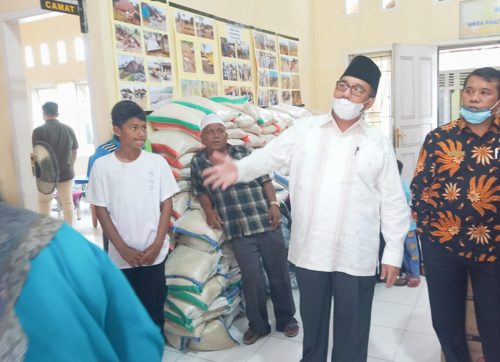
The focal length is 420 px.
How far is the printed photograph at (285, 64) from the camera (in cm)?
525.4
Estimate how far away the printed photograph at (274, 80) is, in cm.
491.0
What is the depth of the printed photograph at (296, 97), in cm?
559.4
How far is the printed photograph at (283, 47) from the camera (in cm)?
522.3
